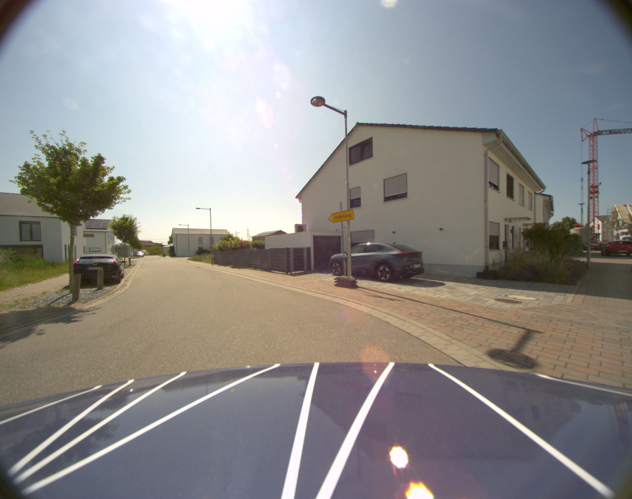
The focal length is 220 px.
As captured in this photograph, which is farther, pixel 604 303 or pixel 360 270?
pixel 360 270

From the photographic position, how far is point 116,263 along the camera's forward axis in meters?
11.8

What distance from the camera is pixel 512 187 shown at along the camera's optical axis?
13.1 m

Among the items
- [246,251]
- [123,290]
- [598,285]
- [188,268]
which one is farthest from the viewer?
[188,268]

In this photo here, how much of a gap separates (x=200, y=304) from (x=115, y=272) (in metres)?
7.36

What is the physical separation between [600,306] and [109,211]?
15.7 metres

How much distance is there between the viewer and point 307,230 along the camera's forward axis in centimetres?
1844

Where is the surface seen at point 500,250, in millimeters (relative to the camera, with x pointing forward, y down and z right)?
(11049, -78, 9108)

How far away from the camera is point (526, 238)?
42.7ft

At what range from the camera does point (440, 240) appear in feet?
34.5

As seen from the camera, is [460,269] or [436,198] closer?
[460,269]

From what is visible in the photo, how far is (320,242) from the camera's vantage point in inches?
556

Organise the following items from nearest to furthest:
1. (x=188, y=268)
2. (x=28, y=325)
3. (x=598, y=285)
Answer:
1. (x=28, y=325)
2. (x=598, y=285)
3. (x=188, y=268)

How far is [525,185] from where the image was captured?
50.3 ft

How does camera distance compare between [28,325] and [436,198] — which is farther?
[436,198]

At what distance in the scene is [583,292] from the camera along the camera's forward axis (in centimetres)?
704

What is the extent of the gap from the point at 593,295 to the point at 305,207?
1595 cm

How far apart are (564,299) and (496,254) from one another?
464 centimetres

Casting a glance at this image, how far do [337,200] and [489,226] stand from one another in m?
8.93

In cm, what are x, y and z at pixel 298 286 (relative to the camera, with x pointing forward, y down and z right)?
(916, 143, -79)

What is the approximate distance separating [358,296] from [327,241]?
790cm

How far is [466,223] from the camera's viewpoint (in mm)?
9672

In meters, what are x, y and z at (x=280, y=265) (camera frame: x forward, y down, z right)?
(12.97, 0.82, -2.15)
